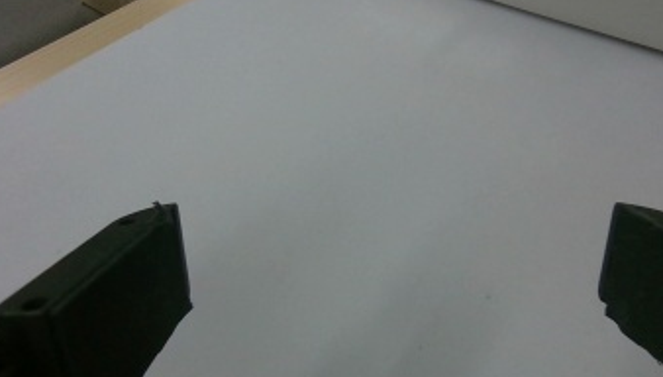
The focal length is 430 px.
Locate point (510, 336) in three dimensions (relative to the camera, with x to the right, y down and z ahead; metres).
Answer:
(0.078, 0.064, 0.180)

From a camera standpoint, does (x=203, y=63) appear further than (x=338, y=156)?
Yes

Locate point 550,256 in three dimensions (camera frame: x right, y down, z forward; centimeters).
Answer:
(10.7, 3.3, 20.1)

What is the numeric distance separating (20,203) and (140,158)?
0.068 meters

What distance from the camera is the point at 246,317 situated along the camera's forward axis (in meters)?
0.199

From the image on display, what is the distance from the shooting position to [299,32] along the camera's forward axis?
35.1 centimetres

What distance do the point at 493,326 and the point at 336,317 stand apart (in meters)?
0.070

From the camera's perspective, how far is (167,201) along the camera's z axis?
0.807 ft

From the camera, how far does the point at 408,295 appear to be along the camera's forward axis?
19.7 cm

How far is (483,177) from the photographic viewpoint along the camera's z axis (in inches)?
9.31

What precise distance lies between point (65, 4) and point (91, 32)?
1754 mm

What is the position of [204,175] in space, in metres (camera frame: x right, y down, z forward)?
(-0.075, -0.008, 0.258)

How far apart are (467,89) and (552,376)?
18.6cm

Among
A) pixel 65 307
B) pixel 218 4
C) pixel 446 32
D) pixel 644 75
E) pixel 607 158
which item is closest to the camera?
pixel 65 307

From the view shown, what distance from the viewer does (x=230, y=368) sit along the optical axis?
0.185 meters

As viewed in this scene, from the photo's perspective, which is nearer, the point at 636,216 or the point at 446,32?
the point at 636,216

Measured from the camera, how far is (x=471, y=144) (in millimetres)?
253

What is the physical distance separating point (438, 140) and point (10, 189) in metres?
0.258

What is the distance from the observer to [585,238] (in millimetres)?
205

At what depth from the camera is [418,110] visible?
27.7 cm

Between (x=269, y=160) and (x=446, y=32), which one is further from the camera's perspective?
(x=446, y=32)

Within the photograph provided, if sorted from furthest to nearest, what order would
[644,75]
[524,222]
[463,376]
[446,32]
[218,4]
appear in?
[218,4], [446,32], [644,75], [524,222], [463,376]

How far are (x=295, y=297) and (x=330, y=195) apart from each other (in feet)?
0.205
